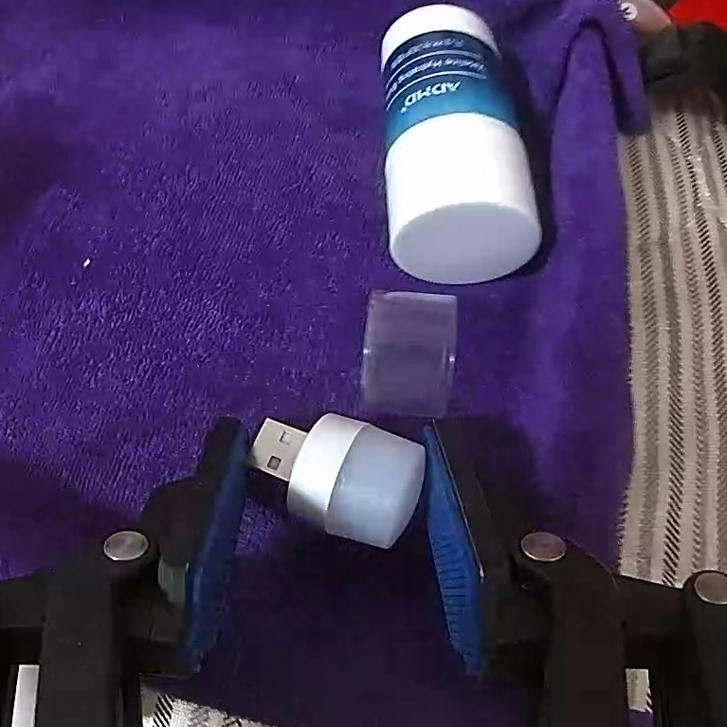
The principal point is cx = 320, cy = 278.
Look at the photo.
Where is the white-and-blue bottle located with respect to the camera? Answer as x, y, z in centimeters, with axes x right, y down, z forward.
[2.7, -3.2, 12.8]
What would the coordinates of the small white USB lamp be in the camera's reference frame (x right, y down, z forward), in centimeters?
[0.2, 3.4, 10.4]
